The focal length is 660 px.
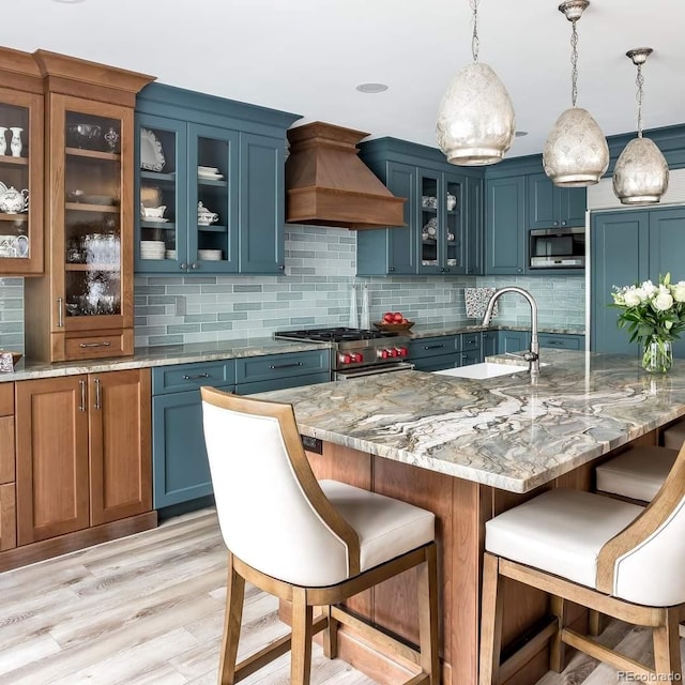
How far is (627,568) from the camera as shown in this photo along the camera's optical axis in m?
1.62

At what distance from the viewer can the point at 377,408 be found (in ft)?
7.48

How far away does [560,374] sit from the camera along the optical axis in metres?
3.07

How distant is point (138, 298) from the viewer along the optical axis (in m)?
4.12

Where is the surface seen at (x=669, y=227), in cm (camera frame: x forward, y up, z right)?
(485, 84, 240)

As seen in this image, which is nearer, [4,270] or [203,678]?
[203,678]

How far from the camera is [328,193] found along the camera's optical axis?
4461 millimetres

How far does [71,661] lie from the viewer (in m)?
2.32

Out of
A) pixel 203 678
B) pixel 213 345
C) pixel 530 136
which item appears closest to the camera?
pixel 203 678

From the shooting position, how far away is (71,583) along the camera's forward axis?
9.62ft

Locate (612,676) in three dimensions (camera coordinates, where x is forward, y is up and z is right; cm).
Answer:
(221, -112, 91)

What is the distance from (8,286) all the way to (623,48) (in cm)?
336

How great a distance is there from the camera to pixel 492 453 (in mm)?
1711

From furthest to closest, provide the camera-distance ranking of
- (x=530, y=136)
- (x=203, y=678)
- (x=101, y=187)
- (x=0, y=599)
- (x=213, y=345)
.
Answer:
(x=530, y=136) → (x=213, y=345) → (x=101, y=187) → (x=0, y=599) → (x=203, y=678)

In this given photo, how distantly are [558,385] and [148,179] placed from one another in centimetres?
250

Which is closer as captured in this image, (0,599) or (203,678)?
(203,678)

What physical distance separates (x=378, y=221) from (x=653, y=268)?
2.09 m

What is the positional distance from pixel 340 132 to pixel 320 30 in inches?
71.4

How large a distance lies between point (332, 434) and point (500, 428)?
0.51 meters

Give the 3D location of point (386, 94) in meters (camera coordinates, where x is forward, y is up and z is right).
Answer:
(3.91, 1.47, 0.26)

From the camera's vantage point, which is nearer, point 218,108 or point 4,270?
point 4,270

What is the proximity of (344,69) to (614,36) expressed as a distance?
131cm

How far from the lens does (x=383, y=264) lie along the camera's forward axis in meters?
5.28
